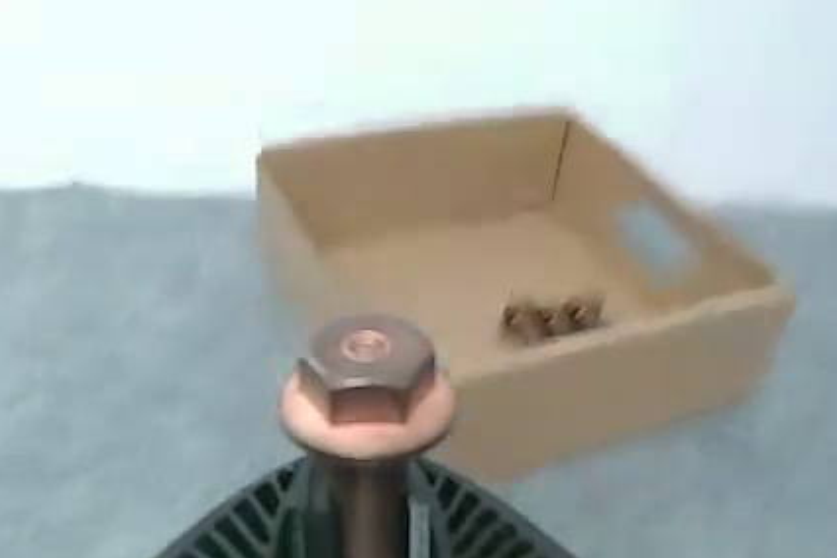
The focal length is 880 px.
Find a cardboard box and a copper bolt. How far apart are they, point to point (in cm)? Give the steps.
Cardboard box: at (429, 223), depth ~ 51.4 cm
Copper bolt: at (368, 399), depth ~ 10.2 cm
Difference in the image plane ~ 7.0 cm
Depth difference = 51.4 - 10.2 = 41.2 cm
Straight-line distance = sqrt(difference in the image plane**2 + depth difference**2) = sqrt(7.0**2 + 41.2**2) = 41.8 cm
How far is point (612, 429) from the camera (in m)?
0.388
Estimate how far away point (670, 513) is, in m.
0.368
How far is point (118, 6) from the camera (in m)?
0.466
